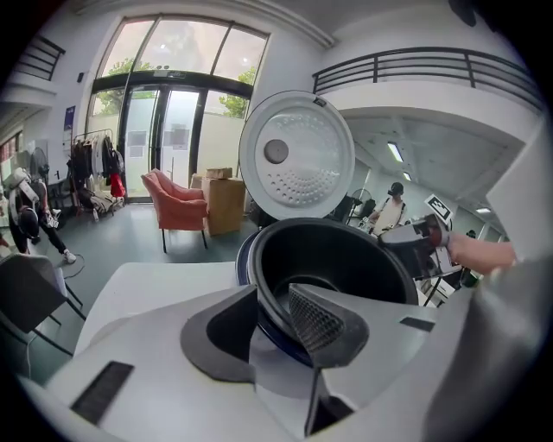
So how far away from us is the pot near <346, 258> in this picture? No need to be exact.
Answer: Maybe 18 centimetres.
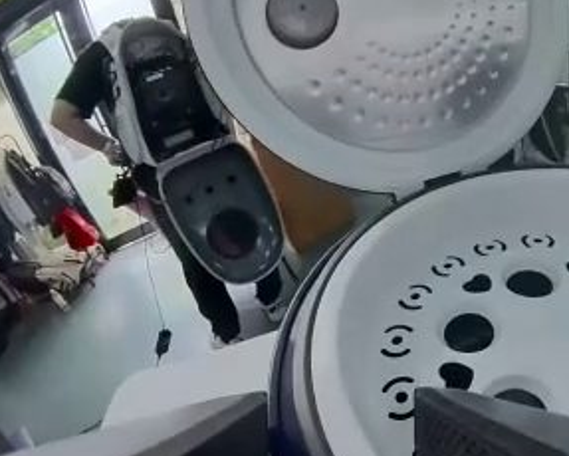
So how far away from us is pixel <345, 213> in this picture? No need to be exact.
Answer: Maybe 212 centimetres.
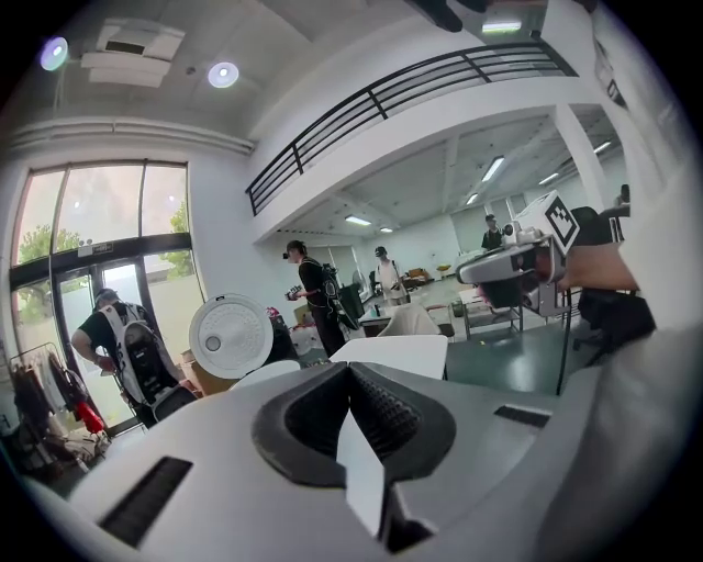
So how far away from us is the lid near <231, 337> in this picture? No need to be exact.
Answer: Maybe 49 centimetres.
